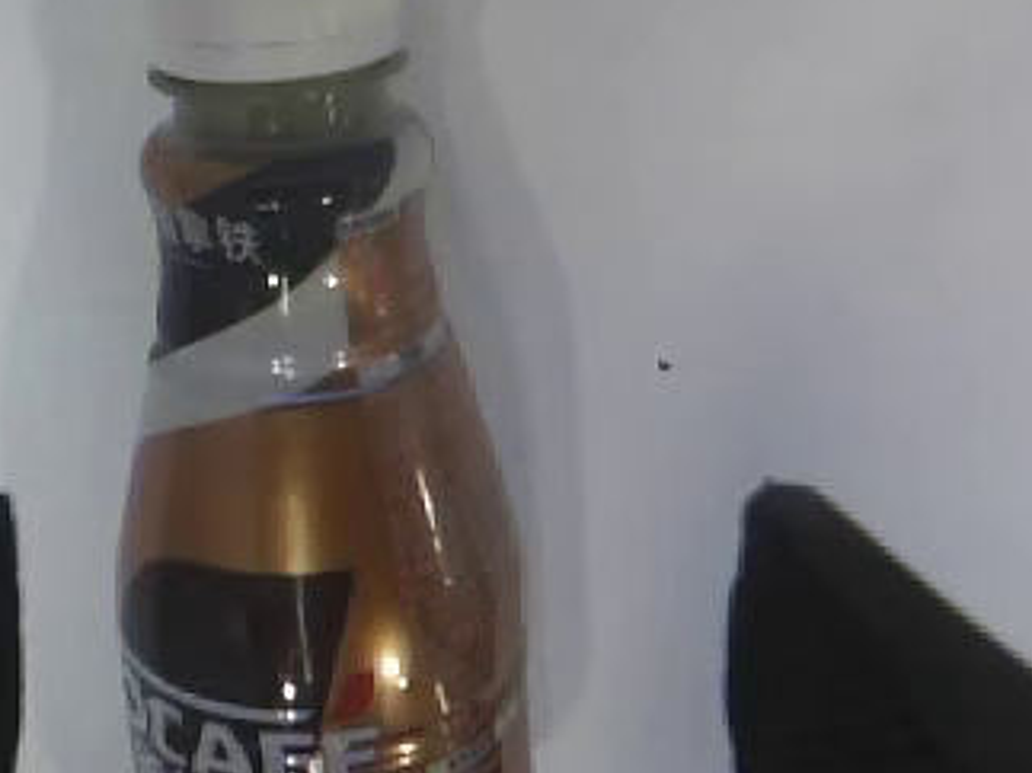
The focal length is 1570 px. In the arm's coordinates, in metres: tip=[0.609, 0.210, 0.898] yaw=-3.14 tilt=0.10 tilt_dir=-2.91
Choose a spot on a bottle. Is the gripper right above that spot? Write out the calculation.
Bottle: at (324, 630)
Spot straight below the gripper: (311, 227)
Gap right in the picture: about 0.001 m
Gap up in the picture: about -0.049 m
Picture right, in the arm's axes = (cos(yaw), sin(yaw)) = (cos(-3.14), sin(-3.14)) = (-1.000, -0.002)
Picture up, in the arm's axes = (-sin(yaw), cos(yaw)) = (0.002, -1.000)
Move = gap right * picture right + gap up * picture up = 0.001 * (-1.000, -0.002) + (-0.049) * (0.002, -1.000) = (-0.001, 0.049) m
New position = tip + move = (0.609, 0.210) + (-0.001, 0.049) = (0.608, 0.259) m
Distance to move = sqrt((-0.001)^2 + 0.049^2) = 0.049 m
Lined up (within 0.02 m)? 0.049 >= 0.02, so no
